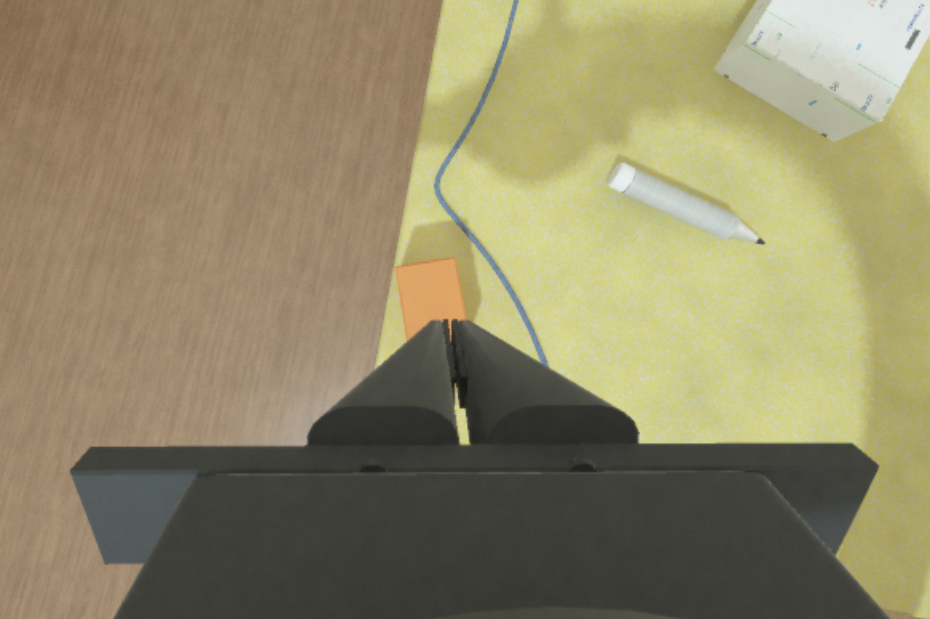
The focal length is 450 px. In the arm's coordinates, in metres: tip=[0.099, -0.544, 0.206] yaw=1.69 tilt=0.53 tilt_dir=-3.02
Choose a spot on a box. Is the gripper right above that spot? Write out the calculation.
Box: at (833, 32)
Where the gripper would land: (434, 328)
Error right in the image ≈ 0.248 m
Error up in the image ≈ 0.181 m
Image right, in the arm's axes = (cos(yaw), sin(yaw)) = (cos(1.69), sin(1.69)) = (-0.119, 0.993)
Image up, in the arm's axes = (-sin(yaw), cos(yaw)) = (-0.993, -0.119)
Move = error right × image right + error up × image up = 0.248 × (-0.119, 0.993) + 0.181 × (-0.993, -0.119) = (-0.209, 0.225) m
Goal = tip + move = (0.099, -0.544) + (-0.209, 0.225) = (-0.110, -0.319) m
Distance to move = √((-0.209)² + 0.225²) = 0.307 m
Lined up (within 0.02 m)? 0.307 ≥ 0.02, so no
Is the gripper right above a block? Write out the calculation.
Block: at (429, 294)
Where the gripper would land: (434, 328)
Error right in the image ≈ -0.003 m
Error up in the image ≈ 0.018 m
Image right, in the arm's axes = (cos(yaw), sin(yaw)) = (cos(1.69), sin(1.69)) = (-0.119, 0.993)
Image up, in the arm's axes = (-sin(yaw), cos(yaw)) = (-0.993, -0.119)
Move = error right × image right + error up × image up = -0.003 × (-0.119, 0.993) + 0.018 × (-0.993, -0.119) = (-0.018, -0.005) m
Goal = tip + move = (0.099, -0.544) + (-0.018, -0.005) = (0.081, -0.549) m
Distance to move = √((-0.018)² + (-0.005)²) = 0.019 m
Lined up (within 0.02 m)? 0.019 < 0.02, so yes
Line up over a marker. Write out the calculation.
Marker: at (680, 205)
Where the gripper would land: (434, 328)
Error right in the image ≈ 0.153 m
Error up in the image ≈ 0.074 m
Image right, in the arm's axes = (cos(yaw), sin(yaw)) = (cos(1.69), sin(1.69)) = (-0.119, 0.993)
Image up, in the arm's axes = (-sin(yaw), cos(yaw)) = (-0.993, -0.119)
Move = error right × image right + error up × image up = 0.153 × (-0.119, 0.993) + 0.074 × (-0.993, -0.119) = (-0.092, 0.143) m
Goal = tip + move = (0.099, -0.544) + (-0.092, 0.143) = (0.007, -0.401) m
Distance to move = √((-0.092)² + 0.143²) = 0.170 m
Already lined up (within 0.02 m)? 0.170 ≥ 0.02, so no
